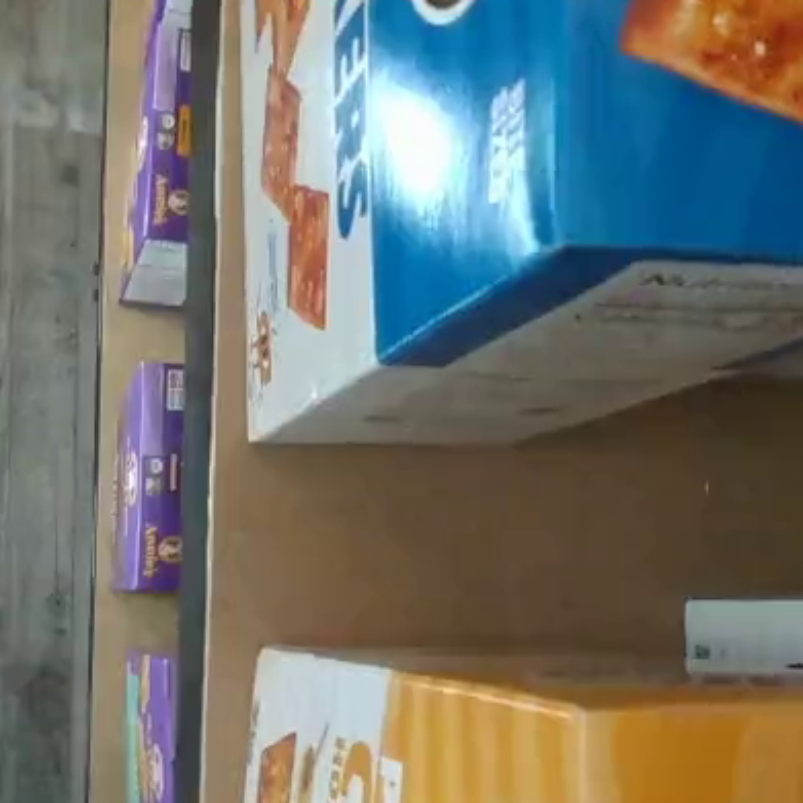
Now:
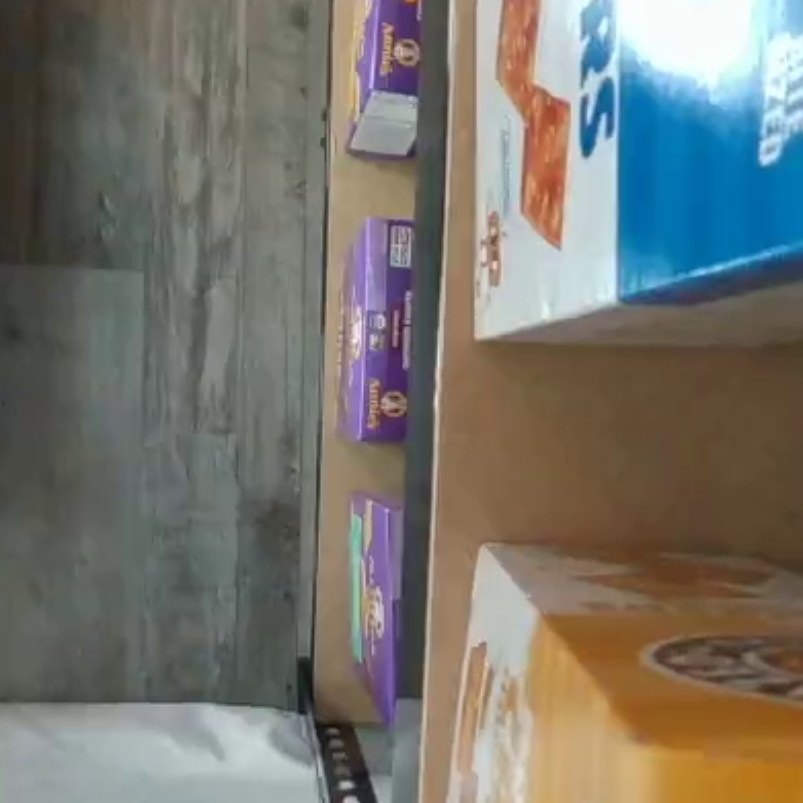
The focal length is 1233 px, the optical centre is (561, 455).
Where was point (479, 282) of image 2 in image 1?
[251, 383]
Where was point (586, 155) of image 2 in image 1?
[344, 235]
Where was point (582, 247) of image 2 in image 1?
[343, 321]
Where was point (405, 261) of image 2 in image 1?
[181, 402]
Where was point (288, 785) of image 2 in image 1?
out of view
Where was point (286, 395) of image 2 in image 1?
[56, 553]
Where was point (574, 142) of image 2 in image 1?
[333, 227]
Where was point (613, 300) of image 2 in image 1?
[374, 364]
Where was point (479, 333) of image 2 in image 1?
[253, 433]
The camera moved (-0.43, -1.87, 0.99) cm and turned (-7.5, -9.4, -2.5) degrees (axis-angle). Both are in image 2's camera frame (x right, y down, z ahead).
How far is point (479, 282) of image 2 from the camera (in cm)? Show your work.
In image 1: (251, 383)
Lens distortion: small
Corrected for the turn = (251, 383) rotated by (7.5, 9.4, 2.5) degrees = (463, 214)
Disparity in y = 214 − 282 = -68 px
Pixels from centre = 214 − 455 = -241 px
Depth = (focal length × move down − pixels from centre × move ahead) ÷ disparity = (1233 × (-1.87) − (-241) × 0.99) ÷ (-68) = (-2305.71 − (-238.59)) ÷ (-68) = -2067.12 ÷ (-68) = 30.4 cm
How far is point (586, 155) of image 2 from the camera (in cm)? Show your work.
In image 1: (344, 235)
Lens distortion: small
Corrected for the turn = (344, 235) rotated by (7.5, 9.4, 2.5) degrees = (558, 63)
Disparity in y = 63 − 155 = -92 px
Pixels from centre = 63 − 455 = -392 px
Depth = (focal length × move down − pixels from centre × move ahead) ÷ disparity = (1233 × (-1.87) − (-392) × 0.99) ÷ (-92) = (-2305.71 − (-388.08)) ÷ (-92) = -1917.63 ÷ (-92) = 20.8 cm
